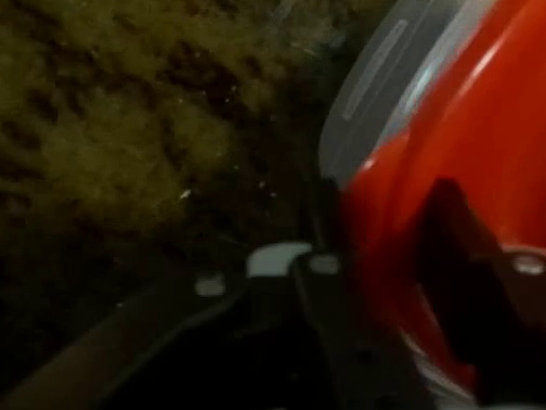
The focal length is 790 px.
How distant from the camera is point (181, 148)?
0.28 metres

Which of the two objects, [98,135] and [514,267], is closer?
[514,267]

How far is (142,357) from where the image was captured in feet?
0.34

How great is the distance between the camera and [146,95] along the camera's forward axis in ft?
0.88

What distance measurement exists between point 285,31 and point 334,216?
0.471ft

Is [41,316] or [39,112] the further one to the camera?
[41,316]

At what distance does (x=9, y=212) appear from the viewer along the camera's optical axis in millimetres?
266

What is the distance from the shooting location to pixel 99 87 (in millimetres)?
260

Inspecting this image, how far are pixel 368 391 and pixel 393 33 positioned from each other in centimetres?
20.4

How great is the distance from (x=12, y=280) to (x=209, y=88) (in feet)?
0.32

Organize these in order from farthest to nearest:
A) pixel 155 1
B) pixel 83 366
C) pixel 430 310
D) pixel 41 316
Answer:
pixel 41 316 → pixel 155 1 → pixel 430 310 → pixel 83 366

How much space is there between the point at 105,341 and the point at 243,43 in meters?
0.18

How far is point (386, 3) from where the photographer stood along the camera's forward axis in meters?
0.29

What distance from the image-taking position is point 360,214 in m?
0.16

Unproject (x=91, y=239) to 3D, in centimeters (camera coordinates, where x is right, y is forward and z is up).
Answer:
(-6.5, 28.2, -1.2)

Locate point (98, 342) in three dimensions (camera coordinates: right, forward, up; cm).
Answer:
(-2.4, 10.8, -1.8)

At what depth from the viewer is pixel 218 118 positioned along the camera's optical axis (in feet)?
0.92

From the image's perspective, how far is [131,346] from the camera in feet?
0.35

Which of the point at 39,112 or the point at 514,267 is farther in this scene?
the point at 39,112

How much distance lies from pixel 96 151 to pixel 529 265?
173mm

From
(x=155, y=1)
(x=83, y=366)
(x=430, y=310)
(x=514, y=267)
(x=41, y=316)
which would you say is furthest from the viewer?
(x=41, y=316)

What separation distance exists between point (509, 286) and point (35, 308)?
202mm

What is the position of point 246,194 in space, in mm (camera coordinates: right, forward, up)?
(-10, 299, 4)
